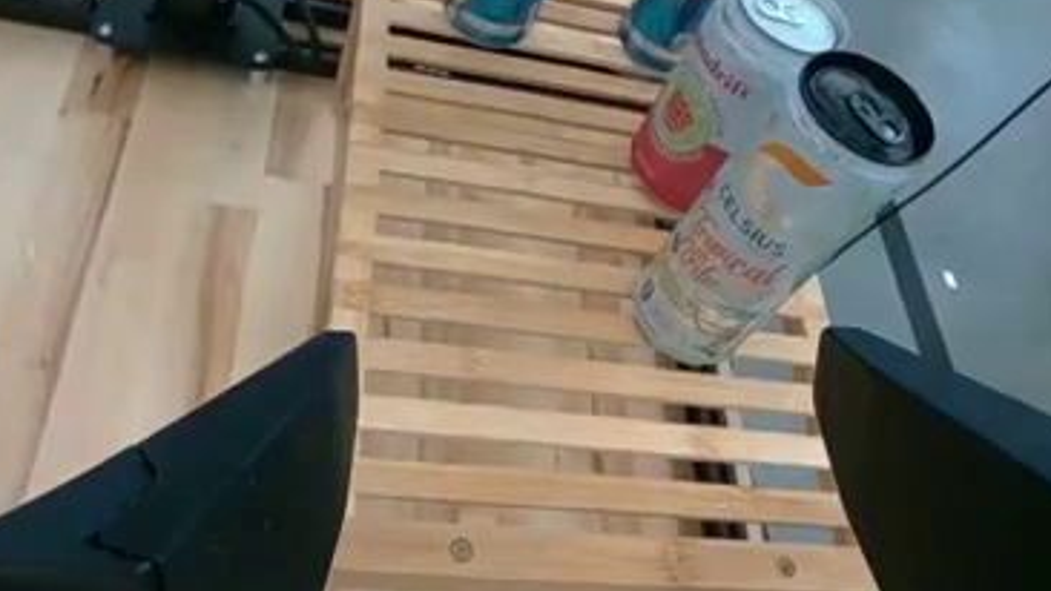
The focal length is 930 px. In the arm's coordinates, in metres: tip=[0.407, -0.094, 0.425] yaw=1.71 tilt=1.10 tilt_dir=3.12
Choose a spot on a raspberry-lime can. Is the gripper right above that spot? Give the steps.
Raspberry-lime can: at (776, 24)
Spot straight below the gripper: below the picture
Error right in the picture: about 0.155 m
Error up in the picture: about 0.277 m
Picture right, in the arm's axes = (cos(yaw), sin(yaw)) = (cos(1.71), sin(1.71)) = (-0.139, 0.990)
Picture up, in the arm's axes = (-sin(yaw), cos(yaw)) = (-0.990, -0.139)
Move = error right * picture right + error up * picture up = 0.155 * (-0.139, 0.990) + 0.277 * (-0.990, -0.139) = (-0.296, 0.115) m
New position = tip + move = (0.407, -0.094) + (-0.296, 0.115) = (0.111, 0.021) m
Distance to move = sqrt((-0.296)^2 + 0.115^2) = 0.318 m
Lined up (within 0.02 m)? 0.318 >= 0.02, so no
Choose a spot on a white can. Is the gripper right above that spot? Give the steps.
White can: at (799, 187)
Spot straight below the gripper: below the picture
Error right in the picture: about 0.138 m
Error up in the picture: about 0.168 m
Picture right, in the arm's axes = (cos(yaw), sin(yaw)) = (cos(1.71), sin(1.71)) = (-0.139, 0.990)
Picture up, in the arm's axes = (-sin(yaw), cos(yaw)) = (-0.990, -0.139)
Move = error right * picture right + error up * picture up = 0.138 * (-0.139, 0.990) + 0.168 * (-0.990, -0.139) = (-0.186, 0.113) m
New position = tip + move = (0.407, -0.094) + (-0.186, 0.113) = (0.221, 0.019) m
Distance to move = sqrt((-0.186)^2 + 0.113^2) = 0.218 m
Lined up (within 0.02 m)? 0.218 >= 0.02, so no
